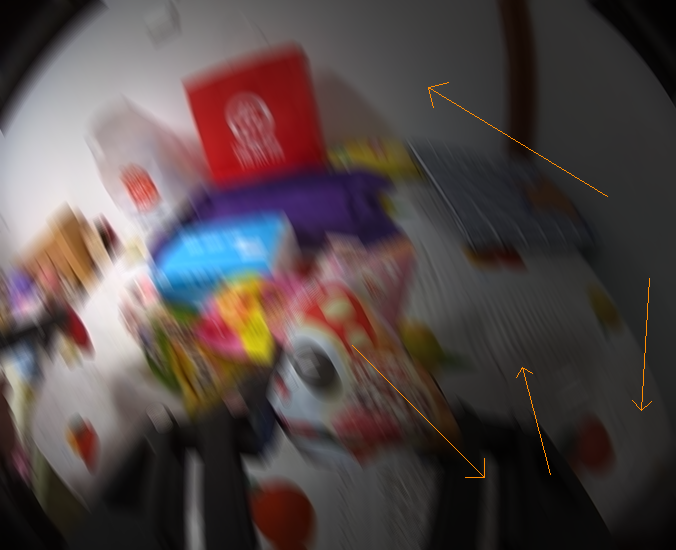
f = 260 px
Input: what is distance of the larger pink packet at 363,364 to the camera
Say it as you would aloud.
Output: Sixty-nine millimetres.
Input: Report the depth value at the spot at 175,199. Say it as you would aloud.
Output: Four hundred forty-four millimetres.
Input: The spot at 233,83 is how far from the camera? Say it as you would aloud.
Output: Three hundred eighteen millimetres.
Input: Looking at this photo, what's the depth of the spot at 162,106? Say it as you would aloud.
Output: Four hundred six millimetres.
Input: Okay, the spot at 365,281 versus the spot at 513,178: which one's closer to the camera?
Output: The spot at 365,281.
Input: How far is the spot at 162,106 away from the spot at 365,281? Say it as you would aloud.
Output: Seven hundred ten millimetres.
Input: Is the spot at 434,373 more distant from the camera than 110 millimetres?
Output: Yes.
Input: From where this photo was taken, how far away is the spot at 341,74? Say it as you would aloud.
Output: Four hundred eight millimetres.
